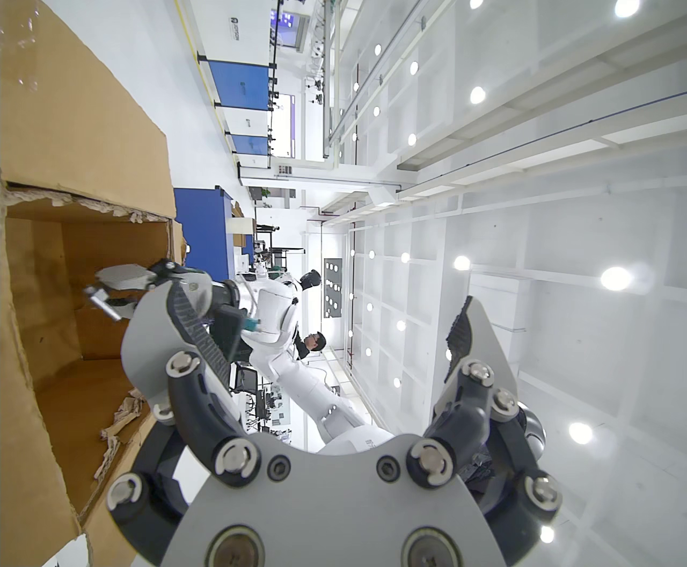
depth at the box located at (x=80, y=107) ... 0.6 ft
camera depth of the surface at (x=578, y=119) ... 13.7 ft
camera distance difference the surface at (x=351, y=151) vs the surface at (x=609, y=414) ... 17.6 ft
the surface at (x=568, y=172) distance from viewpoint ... 15.5 ft
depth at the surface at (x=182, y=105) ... 9.1 ft
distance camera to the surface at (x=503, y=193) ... 19.6 ft
